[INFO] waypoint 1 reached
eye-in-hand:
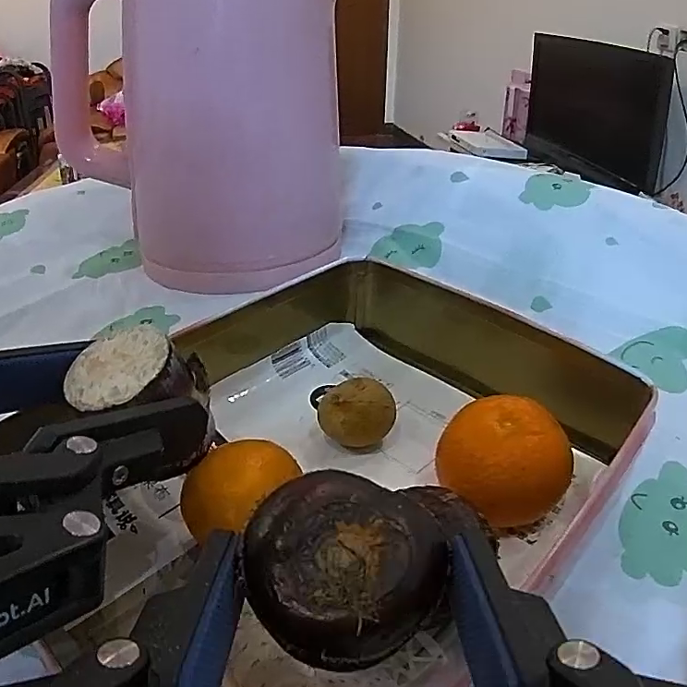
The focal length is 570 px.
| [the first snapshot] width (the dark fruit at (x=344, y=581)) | 4 centimeters |
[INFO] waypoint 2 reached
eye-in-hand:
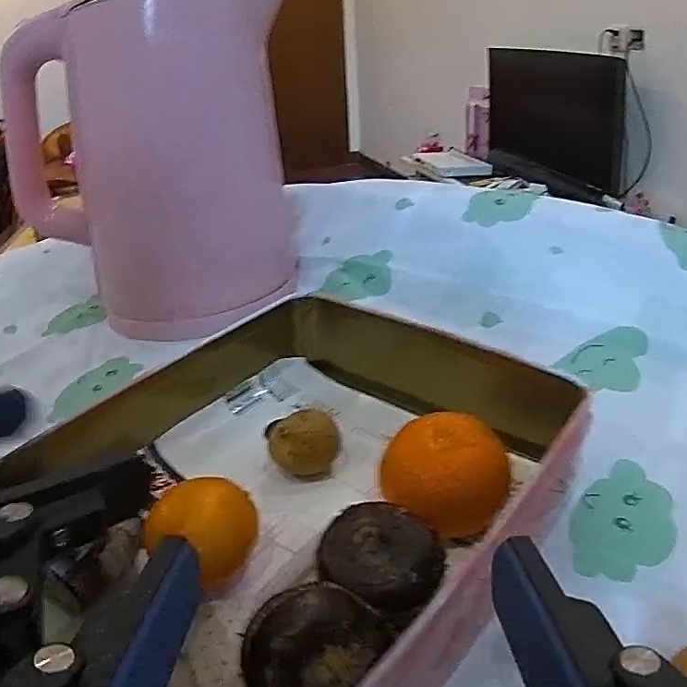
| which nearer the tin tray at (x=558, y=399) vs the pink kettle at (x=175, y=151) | The tin tray |
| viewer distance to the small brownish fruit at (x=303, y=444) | 22 centimeters |
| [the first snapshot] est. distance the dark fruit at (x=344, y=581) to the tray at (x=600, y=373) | 14 centimeters |
